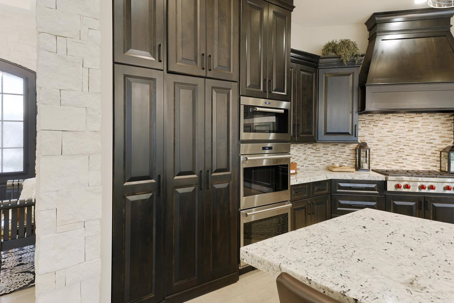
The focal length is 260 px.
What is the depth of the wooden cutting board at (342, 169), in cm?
371.1
